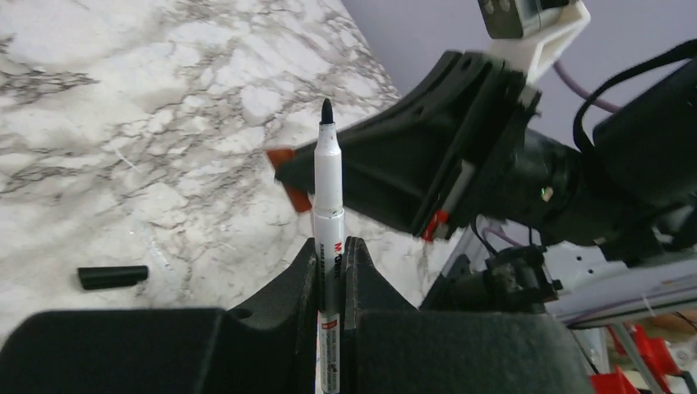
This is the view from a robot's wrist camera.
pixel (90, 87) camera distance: 29.3cm
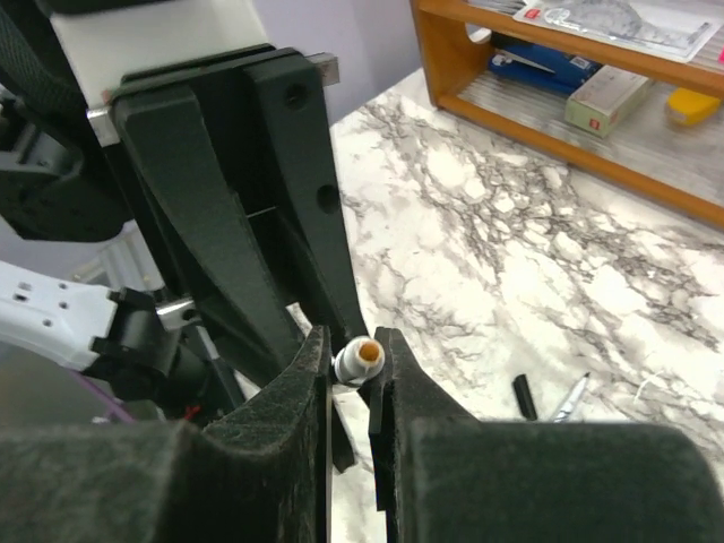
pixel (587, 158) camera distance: 53.7cm
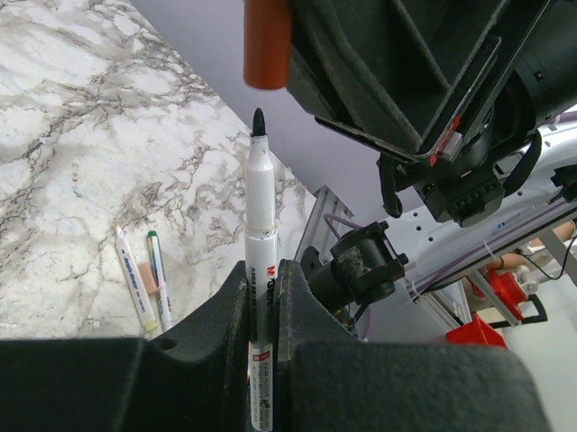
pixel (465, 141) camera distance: 14.6cm
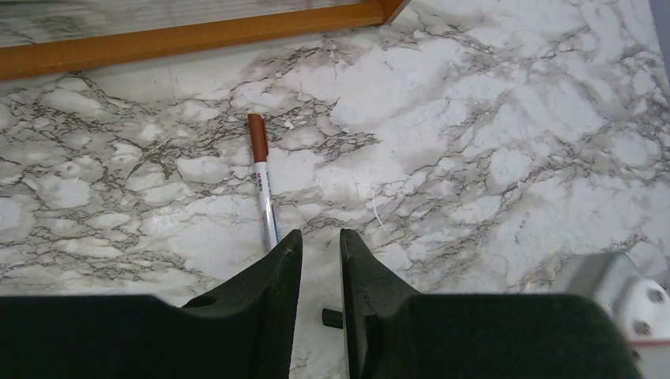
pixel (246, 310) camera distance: 6.3cm
